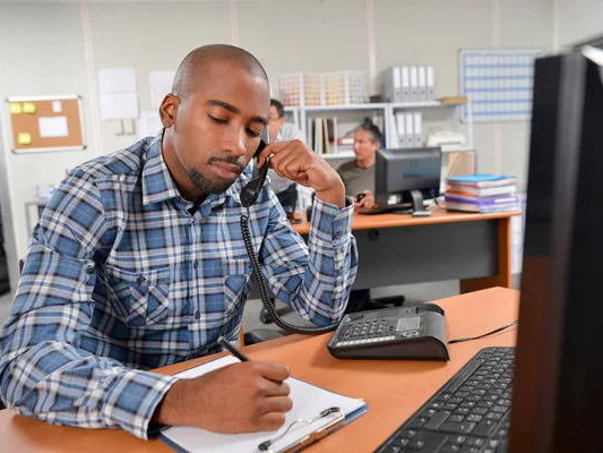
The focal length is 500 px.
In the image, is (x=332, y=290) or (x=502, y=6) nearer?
(x=332, y=290)

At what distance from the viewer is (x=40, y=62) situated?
170 inches

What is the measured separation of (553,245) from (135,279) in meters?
0.91

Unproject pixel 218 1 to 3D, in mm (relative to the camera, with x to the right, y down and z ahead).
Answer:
(-751, -2042, 4560)

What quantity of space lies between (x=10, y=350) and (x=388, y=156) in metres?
2.21

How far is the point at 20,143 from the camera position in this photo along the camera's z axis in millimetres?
4363

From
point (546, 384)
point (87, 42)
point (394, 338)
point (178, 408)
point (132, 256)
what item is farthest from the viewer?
point (87, 42)

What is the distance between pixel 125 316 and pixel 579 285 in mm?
949

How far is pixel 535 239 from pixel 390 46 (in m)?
4.97

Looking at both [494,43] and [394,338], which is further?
[494,43]

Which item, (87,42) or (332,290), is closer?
(332,290)

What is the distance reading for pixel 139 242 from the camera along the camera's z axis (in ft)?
3.47

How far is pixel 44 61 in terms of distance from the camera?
4328mm

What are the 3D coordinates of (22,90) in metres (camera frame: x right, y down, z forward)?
(-2.41, -1.18, 4.32)

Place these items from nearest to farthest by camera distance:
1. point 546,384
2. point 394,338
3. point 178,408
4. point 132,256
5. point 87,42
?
point 546,384 < point 178,408 < point 394,338 < point 132,256 < point 87,42

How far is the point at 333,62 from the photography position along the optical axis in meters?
4.80

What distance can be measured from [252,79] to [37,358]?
0.66m

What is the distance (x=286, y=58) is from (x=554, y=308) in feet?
15.4

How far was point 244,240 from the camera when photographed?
117cm

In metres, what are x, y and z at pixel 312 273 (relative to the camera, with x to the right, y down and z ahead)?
(0.03, 0.11, 1.16)

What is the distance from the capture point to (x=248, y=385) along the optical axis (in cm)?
63

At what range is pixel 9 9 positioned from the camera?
424cm

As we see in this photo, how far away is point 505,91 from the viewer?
5.12 metres
